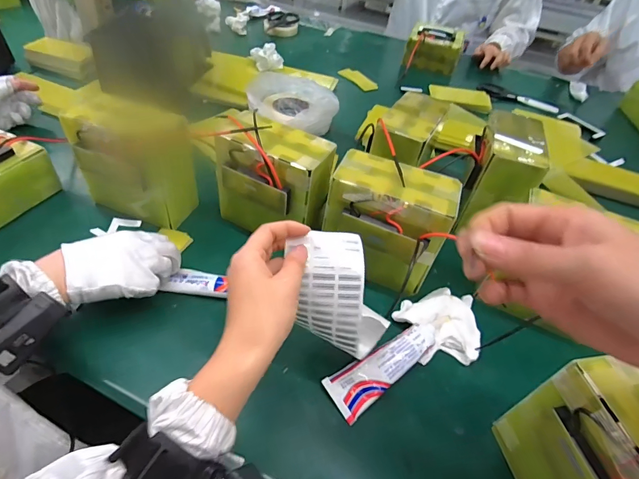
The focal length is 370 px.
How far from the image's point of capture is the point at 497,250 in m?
0.20

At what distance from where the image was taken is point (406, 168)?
0.44 metres

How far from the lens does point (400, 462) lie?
13.92 inches

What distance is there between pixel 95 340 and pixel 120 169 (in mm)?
217

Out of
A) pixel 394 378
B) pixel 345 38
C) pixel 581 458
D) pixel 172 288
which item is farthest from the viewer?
pixel 345 38

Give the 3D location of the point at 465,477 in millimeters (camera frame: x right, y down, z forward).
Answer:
(136, 222, 351)

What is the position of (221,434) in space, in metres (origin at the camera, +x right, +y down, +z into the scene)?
(-0.063, 0.126, 0.236)

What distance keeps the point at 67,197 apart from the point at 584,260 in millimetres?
632

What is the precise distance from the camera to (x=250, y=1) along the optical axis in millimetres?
1200

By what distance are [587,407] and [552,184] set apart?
0.49 metres

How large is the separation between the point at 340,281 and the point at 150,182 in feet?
1.02

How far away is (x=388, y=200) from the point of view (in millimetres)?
407

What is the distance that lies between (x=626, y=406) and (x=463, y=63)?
1.02 metres

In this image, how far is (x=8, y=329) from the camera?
308 millimetres

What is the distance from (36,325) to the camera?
31.5cm

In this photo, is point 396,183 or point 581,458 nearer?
point 581,458

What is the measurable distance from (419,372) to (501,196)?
0.27m

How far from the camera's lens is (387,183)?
1.367 feet

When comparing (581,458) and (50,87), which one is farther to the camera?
(50,87)

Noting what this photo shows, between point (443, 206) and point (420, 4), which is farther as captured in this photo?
point (420, 4)

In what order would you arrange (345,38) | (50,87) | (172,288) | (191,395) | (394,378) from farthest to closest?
(345,38)
(50,87)
(172,288)
(394,378)
(191,395)

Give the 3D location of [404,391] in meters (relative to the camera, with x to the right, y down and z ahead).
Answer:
(0.090, 0.161, 0.395)

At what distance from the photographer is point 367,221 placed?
0.43m
